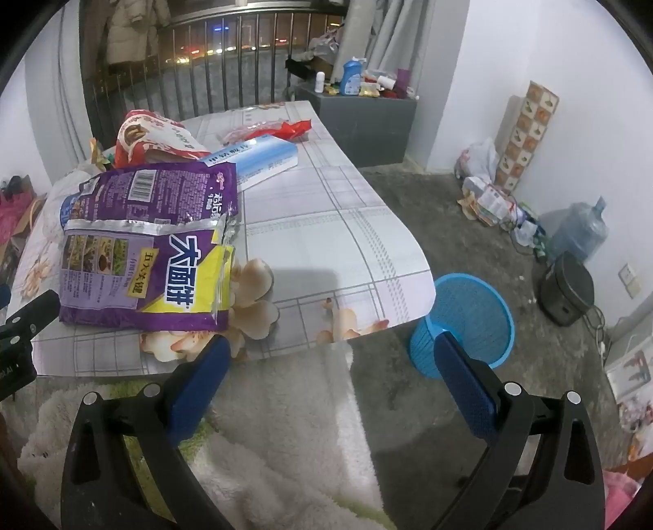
What's the distance between the grey cabinet near (363,118) and the pale blue packet near (265,157), in centimetres?
93.0 centimeters.
Guess how far the pale blue packet near (265,157) is from the lens. (Unit: centimetres)
29.4 centimeters.
What's the depth to the red-and-white bag near (155,138), in centimetres?
23.8 centimeters.
Identify the one closer to the camera: the grey cabinet near (363,118) or the torn purple snack bag near (150,248).
The torn purple snack bag.
How far is the low table near (326,228) from me, looking through this camera, in centimetres?
24.8 centimeters.
i need the depth for point (244,230)
(Unit: centimetres)
23.8 centimeters.
Camera-to-point (141,163) range, in centimetres?
22.0 centimeters.
